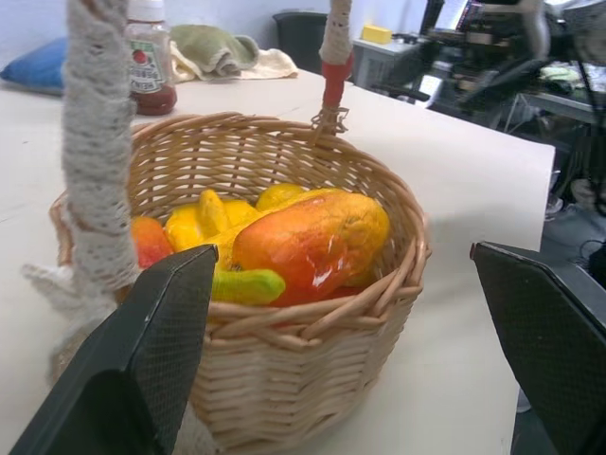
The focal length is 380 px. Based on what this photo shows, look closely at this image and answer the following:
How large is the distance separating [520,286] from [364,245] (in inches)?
5.19

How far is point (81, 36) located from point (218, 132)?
19.2 cm

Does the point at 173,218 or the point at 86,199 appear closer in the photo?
the point at 86,199

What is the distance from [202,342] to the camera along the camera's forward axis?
3.45 inches

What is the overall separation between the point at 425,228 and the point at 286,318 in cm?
10.8

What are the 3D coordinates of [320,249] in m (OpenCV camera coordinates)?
(0.009, 0.010, 0.192)

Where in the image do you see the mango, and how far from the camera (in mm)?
(311, 243), 190 mm

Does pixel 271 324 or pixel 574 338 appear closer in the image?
pixel 574 338

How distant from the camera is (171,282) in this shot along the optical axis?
0.073 metres

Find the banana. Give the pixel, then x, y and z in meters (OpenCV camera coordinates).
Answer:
(242,282), at (-0.025, 0.022, 0.157)

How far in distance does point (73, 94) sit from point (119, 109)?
12 millimetres

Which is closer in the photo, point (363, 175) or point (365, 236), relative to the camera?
point (365, 236)

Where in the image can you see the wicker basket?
[284,352]

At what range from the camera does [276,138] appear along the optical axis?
0.294 metres

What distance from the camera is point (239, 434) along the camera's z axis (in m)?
0.169

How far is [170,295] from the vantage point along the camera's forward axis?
72 millimetres

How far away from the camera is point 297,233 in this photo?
0.189 meters

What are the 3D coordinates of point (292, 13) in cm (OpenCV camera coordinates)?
(-2.8, -56.5, 97.1)

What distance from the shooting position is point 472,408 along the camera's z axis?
230 millimetres

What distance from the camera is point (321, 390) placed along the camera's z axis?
172 mm
